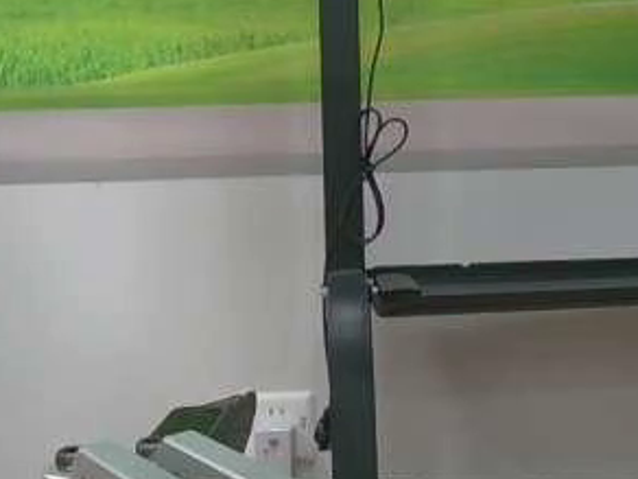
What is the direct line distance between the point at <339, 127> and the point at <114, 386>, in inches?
16.7 inches

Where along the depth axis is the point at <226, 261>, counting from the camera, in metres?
1.033 metres

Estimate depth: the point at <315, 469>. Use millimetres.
1041 millimetres

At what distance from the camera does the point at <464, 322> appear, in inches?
40.2 inches

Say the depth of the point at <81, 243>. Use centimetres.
103.8 centimetres

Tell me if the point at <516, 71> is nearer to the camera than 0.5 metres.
no

